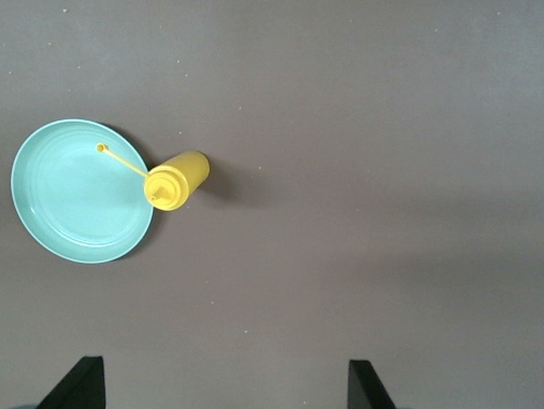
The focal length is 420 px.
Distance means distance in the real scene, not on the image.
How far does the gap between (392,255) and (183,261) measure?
296mm

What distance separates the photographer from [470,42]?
1.681ft

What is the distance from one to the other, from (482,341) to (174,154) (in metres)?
0.512

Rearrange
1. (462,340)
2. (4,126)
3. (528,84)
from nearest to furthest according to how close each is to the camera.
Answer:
(528,84) < (4,126) < (462,340)

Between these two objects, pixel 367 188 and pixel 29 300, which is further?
pixel 29 300

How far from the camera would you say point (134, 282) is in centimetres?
60.6

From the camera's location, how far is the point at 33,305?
622 millimetres

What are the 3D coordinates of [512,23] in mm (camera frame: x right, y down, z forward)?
(285, -215, 506)

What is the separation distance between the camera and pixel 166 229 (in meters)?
0.584

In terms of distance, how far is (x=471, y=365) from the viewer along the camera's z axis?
613 mm

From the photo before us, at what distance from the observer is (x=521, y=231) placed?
1.850ft

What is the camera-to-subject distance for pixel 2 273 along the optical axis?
0.612m

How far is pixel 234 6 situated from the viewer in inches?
20.20

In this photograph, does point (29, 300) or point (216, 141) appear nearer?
point (216, 141)

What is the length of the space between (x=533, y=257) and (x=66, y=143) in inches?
25.71

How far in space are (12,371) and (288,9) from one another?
2.265ft

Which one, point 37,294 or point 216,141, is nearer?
point 216,141

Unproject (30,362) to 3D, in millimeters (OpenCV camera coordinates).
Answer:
(-390, 254, 646)

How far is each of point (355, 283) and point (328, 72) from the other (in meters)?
0.288

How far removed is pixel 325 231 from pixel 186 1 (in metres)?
0.344

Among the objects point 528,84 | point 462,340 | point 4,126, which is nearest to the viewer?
point 528,84

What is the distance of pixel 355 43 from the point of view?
0.517 meters

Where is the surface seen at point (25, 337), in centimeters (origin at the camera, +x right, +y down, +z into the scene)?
(-39.2, 21.1, 63.6)
